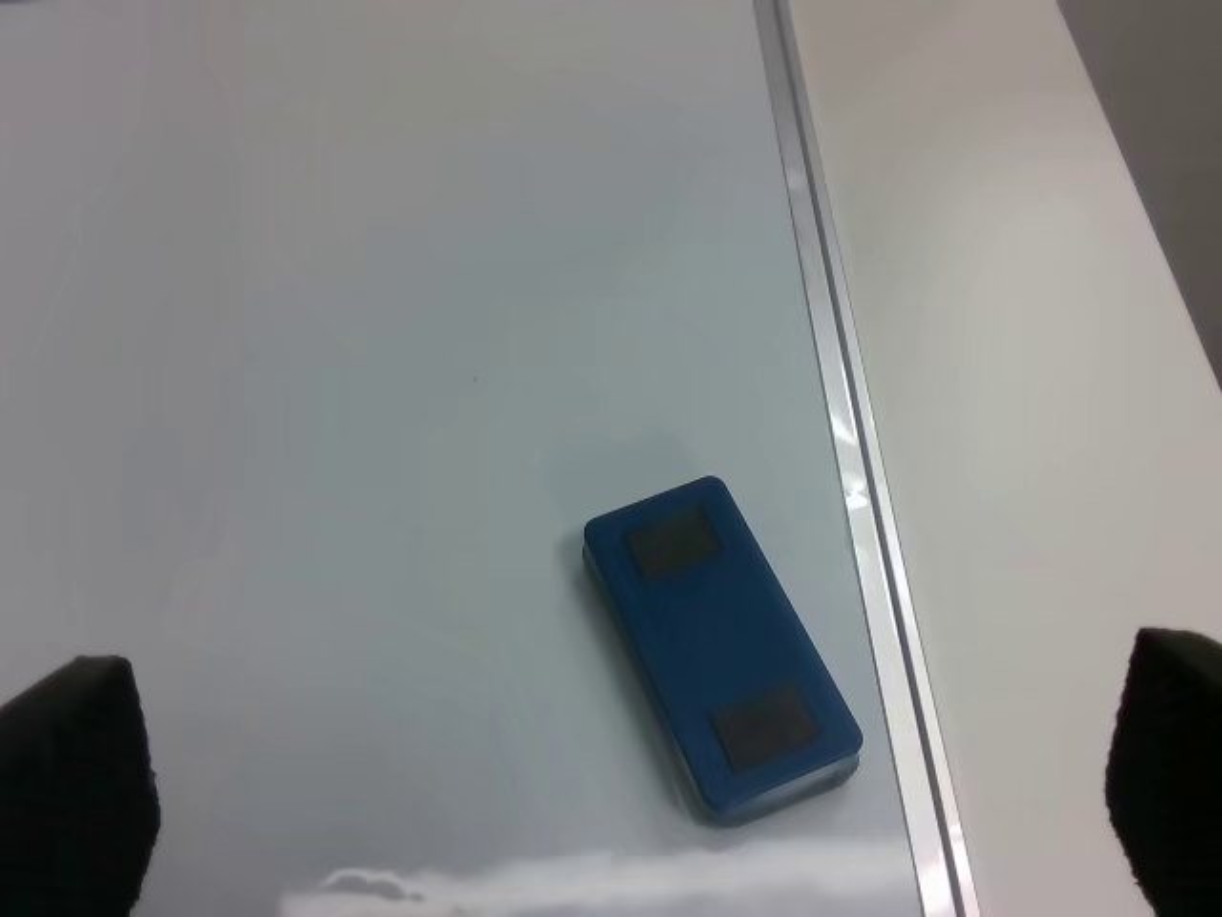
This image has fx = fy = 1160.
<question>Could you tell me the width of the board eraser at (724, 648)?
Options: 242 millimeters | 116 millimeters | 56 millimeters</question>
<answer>56 millimeters</answer>
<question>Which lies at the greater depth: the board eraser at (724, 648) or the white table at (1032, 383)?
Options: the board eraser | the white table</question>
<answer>the white table</answer>
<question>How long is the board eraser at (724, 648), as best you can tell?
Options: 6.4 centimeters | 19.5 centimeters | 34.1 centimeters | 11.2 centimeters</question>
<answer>11.2 centimeters</answer>
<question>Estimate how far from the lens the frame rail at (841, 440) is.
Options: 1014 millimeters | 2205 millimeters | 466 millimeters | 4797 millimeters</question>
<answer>466 millimeters</answer>
